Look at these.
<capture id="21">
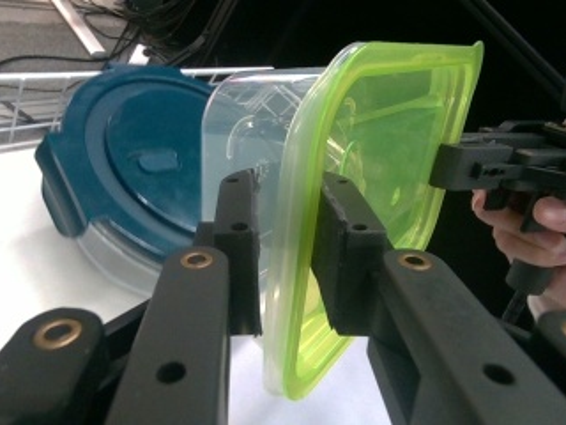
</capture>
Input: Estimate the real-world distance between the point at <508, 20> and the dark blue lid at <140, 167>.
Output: 1.077 meters
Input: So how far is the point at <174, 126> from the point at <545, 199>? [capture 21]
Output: 0.212 meters
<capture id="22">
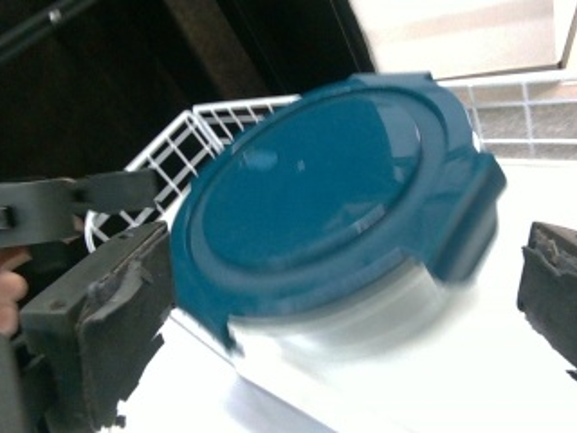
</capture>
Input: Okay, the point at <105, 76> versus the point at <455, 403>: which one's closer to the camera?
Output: the point at <455, 403>
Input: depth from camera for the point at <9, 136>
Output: 1.004 meters
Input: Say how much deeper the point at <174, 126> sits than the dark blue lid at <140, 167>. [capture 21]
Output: 0.034 meters
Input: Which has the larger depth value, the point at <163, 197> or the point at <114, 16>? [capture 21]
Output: the point at <114, 16>
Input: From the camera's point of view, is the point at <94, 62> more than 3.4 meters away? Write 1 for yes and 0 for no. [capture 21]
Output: 0
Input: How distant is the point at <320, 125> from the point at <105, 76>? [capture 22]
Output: 1.136 meters
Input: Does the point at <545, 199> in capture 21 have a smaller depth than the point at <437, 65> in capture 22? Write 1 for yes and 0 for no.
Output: 1
